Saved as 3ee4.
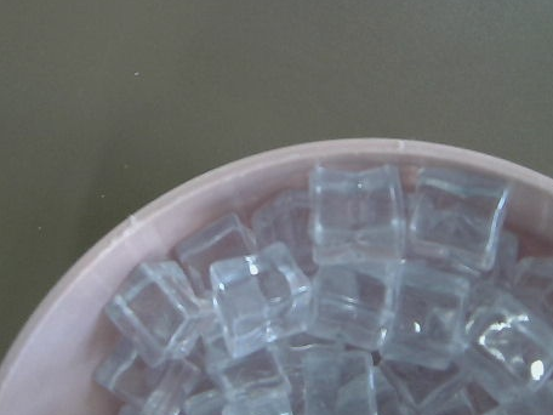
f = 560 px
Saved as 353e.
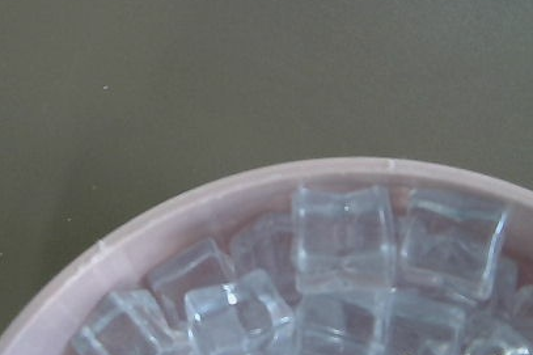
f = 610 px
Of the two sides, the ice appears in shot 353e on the right.
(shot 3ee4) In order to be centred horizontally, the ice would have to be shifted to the left.
